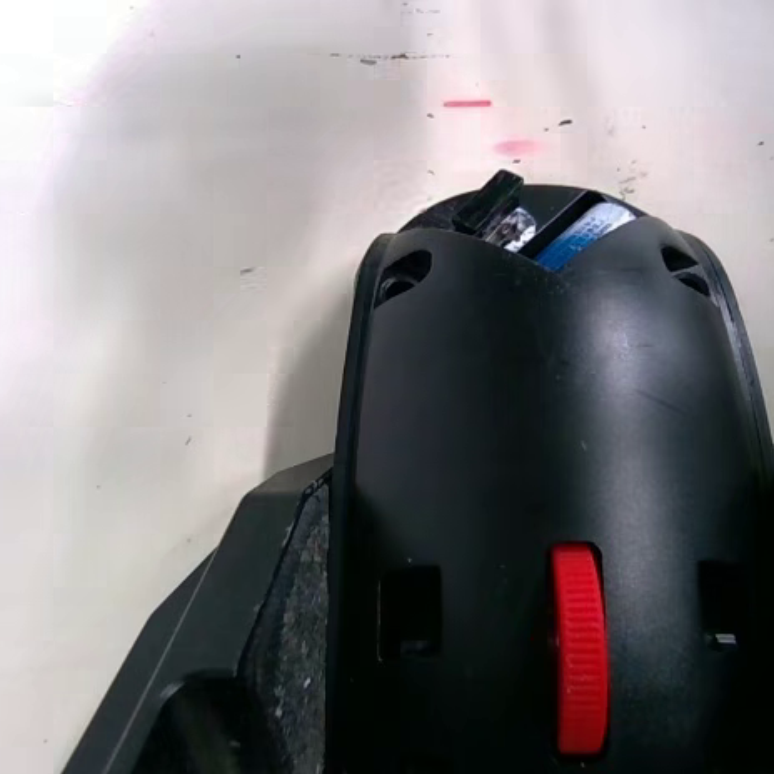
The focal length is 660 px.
Q: Which one is closer up, the battery at (579, 234) or the red scroll wheel at (579, 673)?
A: the red scroll wheel
Q: how long is the red scroll wheel at (579, 673) actually, not in the image
No need to be exact.
A: 2 centimeters
